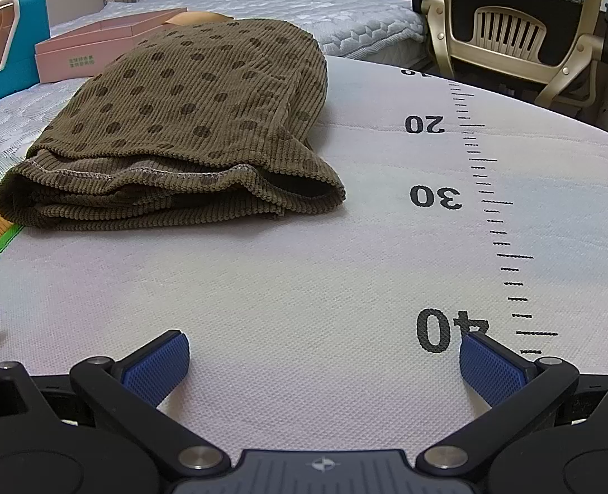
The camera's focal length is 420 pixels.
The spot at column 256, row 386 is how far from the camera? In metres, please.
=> 0.140 m
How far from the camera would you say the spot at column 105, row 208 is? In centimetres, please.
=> 20.8 cm
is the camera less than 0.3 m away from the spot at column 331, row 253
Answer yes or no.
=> yes
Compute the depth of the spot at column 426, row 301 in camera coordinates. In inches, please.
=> 6.6 in
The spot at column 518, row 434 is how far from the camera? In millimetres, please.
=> 59 mm
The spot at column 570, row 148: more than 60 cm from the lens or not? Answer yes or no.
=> no
